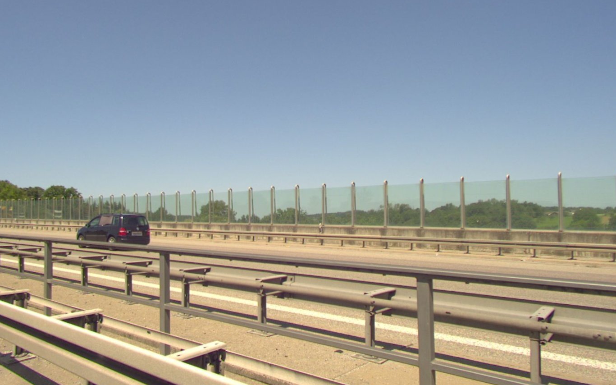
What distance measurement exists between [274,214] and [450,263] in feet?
48.3

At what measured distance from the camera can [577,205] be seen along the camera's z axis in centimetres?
2045

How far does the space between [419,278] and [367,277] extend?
54.8 inches

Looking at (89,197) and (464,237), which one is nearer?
(464,237)

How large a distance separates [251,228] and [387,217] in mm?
9818

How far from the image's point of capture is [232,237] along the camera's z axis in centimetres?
3150

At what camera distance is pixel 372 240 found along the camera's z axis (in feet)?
79.3

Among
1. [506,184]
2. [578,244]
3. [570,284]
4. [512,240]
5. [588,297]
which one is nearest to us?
[588,297]

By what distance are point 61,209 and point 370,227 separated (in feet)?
122

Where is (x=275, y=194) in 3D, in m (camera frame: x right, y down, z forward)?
(-2.27, 0.09, 30.08)

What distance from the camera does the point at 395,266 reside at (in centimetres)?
1514

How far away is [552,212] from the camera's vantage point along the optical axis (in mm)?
21019

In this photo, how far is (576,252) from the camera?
2010 cm

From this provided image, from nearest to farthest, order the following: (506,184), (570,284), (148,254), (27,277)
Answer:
(27,277)
(570,284)
(148,254)
(506,184)

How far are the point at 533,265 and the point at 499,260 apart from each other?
2.03 m

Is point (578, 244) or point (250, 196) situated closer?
point (578, 244)

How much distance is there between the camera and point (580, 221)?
20.4m

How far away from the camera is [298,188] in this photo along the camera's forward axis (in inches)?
1139

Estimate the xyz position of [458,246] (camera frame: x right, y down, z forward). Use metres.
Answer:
(7.23, 2.58, 22.90)

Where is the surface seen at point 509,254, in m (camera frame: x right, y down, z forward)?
(8.87, 2.67, 21.25)

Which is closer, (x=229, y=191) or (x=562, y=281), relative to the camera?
(x=562, y=281)

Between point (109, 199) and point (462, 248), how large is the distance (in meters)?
32.0

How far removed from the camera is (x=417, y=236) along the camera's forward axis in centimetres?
2406
